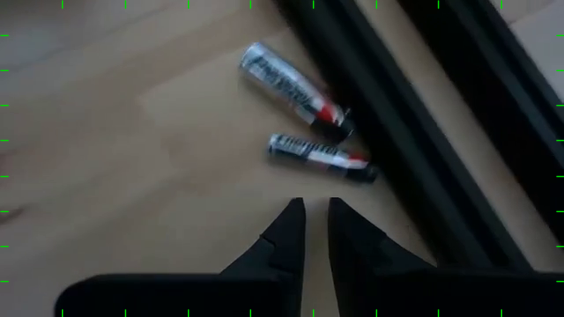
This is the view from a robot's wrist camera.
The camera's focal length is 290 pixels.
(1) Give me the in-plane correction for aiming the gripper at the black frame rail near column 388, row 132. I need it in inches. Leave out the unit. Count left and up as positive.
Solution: -1.1, 1.1
